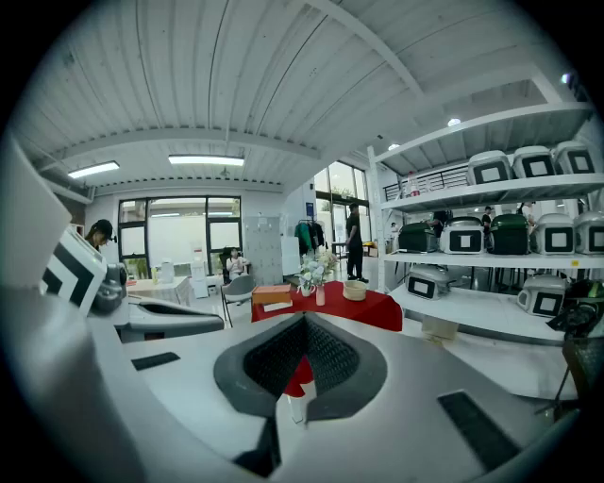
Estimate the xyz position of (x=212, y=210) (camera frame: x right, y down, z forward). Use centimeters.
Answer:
(-247.1, -87.2, 345.0)

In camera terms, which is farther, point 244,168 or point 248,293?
point 244,168

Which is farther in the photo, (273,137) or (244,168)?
(244,168)

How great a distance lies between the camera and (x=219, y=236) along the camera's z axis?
3.54 meters

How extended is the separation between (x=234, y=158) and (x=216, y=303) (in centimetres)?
279.4

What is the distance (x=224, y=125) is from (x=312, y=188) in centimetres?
356.4

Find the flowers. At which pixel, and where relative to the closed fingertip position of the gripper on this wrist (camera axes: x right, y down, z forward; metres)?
(314, 274), offset (0.067, 0.120, 0.674)

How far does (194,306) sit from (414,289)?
11.905 ft

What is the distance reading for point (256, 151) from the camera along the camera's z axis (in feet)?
7.75

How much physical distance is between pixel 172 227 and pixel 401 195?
474.0cm

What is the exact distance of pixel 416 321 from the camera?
1250mm

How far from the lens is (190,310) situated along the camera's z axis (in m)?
0.14

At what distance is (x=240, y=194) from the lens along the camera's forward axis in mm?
3642

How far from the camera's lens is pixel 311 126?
1843 mm

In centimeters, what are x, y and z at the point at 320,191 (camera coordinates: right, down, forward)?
(63.3, -198.9, 526.3)

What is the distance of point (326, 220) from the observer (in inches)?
209.24

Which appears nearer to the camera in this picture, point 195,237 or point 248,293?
point 248,293

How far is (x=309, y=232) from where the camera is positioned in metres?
4.24
